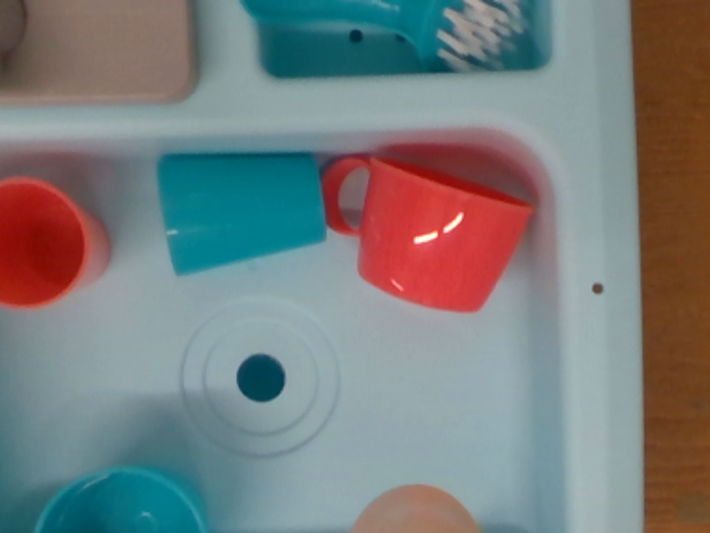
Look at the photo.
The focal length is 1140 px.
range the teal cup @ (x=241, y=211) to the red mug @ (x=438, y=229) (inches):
2.7
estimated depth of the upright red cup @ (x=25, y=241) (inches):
16.3
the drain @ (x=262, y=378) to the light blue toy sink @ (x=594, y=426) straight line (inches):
5.1
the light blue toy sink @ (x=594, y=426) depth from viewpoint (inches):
14.2
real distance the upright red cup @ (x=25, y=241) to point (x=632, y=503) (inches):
9.0
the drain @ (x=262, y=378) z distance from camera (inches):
16.7
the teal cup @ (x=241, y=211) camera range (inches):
15.3
